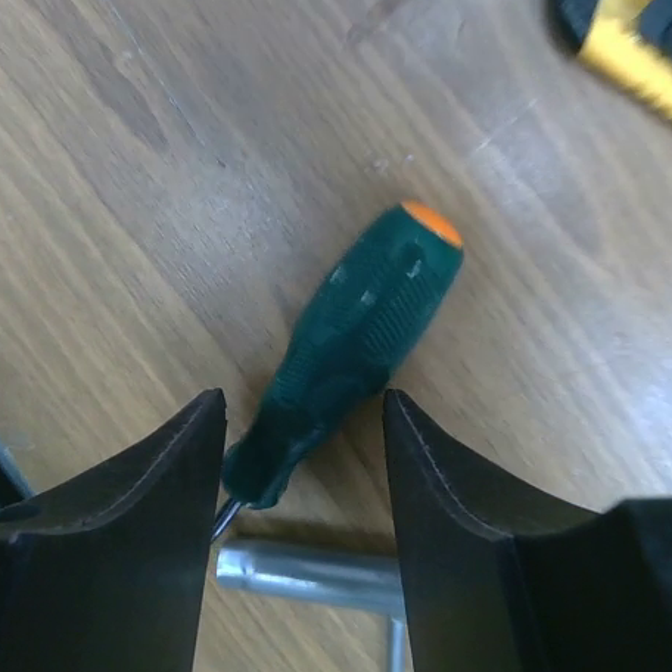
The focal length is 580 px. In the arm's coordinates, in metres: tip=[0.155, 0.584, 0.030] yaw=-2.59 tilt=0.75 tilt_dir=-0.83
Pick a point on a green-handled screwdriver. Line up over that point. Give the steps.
Green-handled screwdriver: at (376, 302)
Going straight down, the gripper lands at: (303, 405)
Gap right in the picture ≈ 0.020 m
Gap up in the picture ≈ 0.027 m
Picture right, in the arm's axes = (cos(yaw), sin(yaw)) = (cos(-2.59), sin(-2.59)) = (-0.852, -0.524)
Picture up, in the arm's axes = (-sin(yaw), cos(yaw)) = (0.524, -0.852)
Move = gap right × picture right + gap up × picture up = 0.020 × (-0.852, -0.524) + 0.027 × (0.524, -0.852) = (-0.003, -0.033) m
Target = tip + move = (0.155, 0.584) + (-0.003, -0.033) = (0.152, 0.551) m
Length of the move = √((-0.003)² + (-0.033)²) = 0.033 m
Lined up before the move (within 0.02 m)? 0.033 ≥ 0.02, so no
